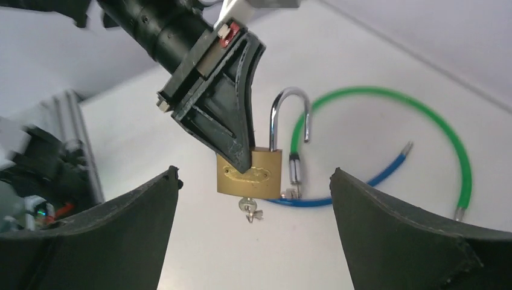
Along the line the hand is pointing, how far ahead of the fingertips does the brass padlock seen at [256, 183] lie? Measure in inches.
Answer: 2.0in
